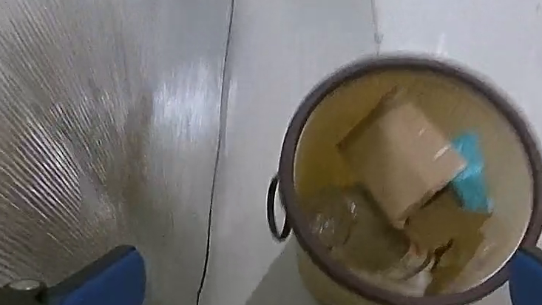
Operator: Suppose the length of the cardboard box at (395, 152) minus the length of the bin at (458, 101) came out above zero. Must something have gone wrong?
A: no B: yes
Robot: B
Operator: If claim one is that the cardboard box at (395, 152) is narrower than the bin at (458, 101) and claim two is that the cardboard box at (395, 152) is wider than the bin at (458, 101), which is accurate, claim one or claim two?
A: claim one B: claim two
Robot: A
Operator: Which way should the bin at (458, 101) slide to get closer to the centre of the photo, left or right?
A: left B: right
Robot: A
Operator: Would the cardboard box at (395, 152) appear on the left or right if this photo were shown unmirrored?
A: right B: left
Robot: A
